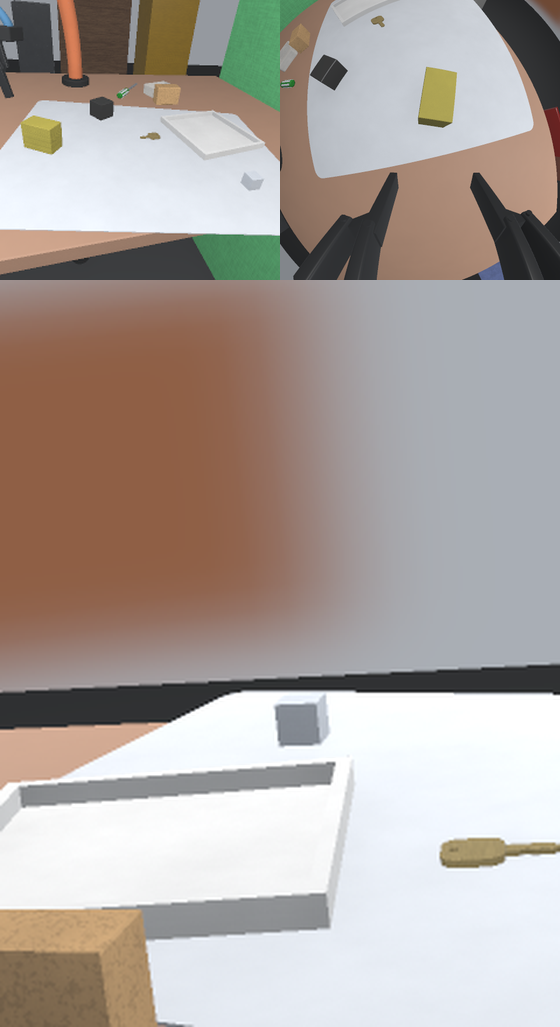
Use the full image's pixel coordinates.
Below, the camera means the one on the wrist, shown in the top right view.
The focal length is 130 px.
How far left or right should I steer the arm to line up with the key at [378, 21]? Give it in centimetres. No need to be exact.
That's 11 centimetres to the left.
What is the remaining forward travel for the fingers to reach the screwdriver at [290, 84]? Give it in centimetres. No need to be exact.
Still 9 centimetres.
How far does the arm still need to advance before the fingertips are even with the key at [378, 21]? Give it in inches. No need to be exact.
Looks like 6 inches.
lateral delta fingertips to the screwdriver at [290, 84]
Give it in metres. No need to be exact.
0.31 metres to the left, roughly.
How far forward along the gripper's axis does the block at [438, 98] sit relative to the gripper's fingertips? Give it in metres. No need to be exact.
Approximately 0.04 metres.
